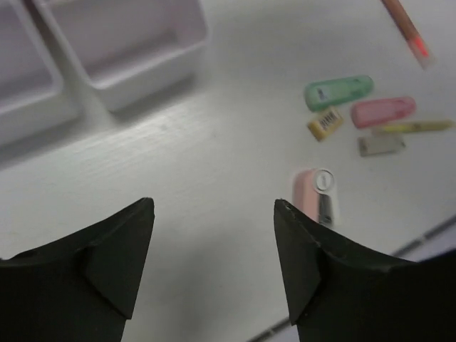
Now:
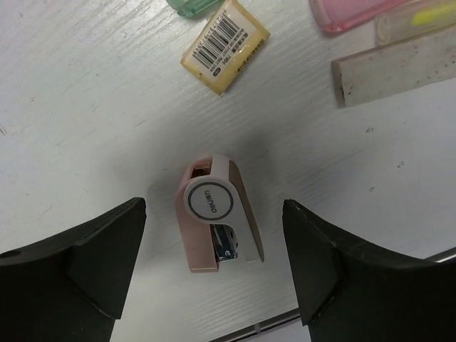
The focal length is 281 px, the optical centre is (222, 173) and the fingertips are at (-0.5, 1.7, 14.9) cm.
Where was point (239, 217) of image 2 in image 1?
[334, 190]
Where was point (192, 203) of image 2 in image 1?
[316, 180]
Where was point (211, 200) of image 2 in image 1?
[324, 179]
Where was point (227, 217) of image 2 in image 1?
[329, 190]
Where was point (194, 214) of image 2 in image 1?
[315, 186]
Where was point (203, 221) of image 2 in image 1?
[318, 191]
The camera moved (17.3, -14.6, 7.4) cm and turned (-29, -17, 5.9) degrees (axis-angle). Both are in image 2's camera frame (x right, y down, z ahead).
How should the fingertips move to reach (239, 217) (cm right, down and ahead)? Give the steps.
In image 1: (334, 190)
Lens distortion: small
Corrected for the turn = (334, 190) rotated by (29, 17, -5.9) degrees = (467, 3)
Parallax in x = 467 − 239 = 228 px
Pixels from centre = 467 − 222 = 245 px
Depth = (focal length × move right − pixels from centre × move ahead) / parallax = (281 × 17.3 − 245 × 7.4) / 228 = (4861.3 − 1813) / 228 = 3048.3 / 228 = 13.4 cm
Right of the camera = (x − centre x) × depth / focal length = (239 − 222) × 13.4 / 281 = 0.8 cm
Down from the camera = (y − centre y) × depth / focal length = (217 − 173) × 13.4 / 281 = 2.1 cm
From the fingertips = (right, down, depth) − fingertips = (0.8, 2.1, 13.4) − (-0.5, 1.7, 14.9) = (1.3, 0.4, -1.5) cm
Would the fingertips close on that exact spot? yes
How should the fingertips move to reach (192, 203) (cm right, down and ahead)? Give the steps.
In image 1: (316, 180)
Lens distortion: small
Corrected for the turn = (316, 180) rotated by (29, 17, -5.9) degrees = (440, -8)
Parallax in x = 440 − 192 = 248 px
Pixels from centre = 440 − 222 = 218 px
Depth = (focal length × move right − pixels from centre × move ahead) / parallax = (281 × 17.3 − 218 × 7.4) / 248 = (4861.3 − 1613.2) / 248 = 3248.1 / 248 = 13.1 cm
Right of the camera = (x − centre x) × depth / focal length = (192 − 222) × 13.1 / 281 = -1.4 cm
Down from the camera = (y − centre y) × depth / focal length = (203 − 173) × 13.1 / 281 = 1.4 cm
From the fingertips = (right, down, depth) − fingertips = (-1.4, 1.4, 13.1) − (-0.5, 1.7, 14.9) = (-0.9, -0.3, -1.8) cm
Would the fingertips close on that exact spot? maybe
